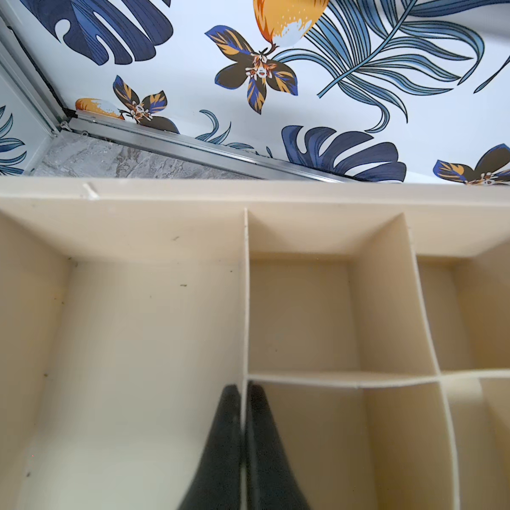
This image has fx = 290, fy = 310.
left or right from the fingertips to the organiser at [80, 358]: Left.
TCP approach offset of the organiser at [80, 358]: 35 mm.
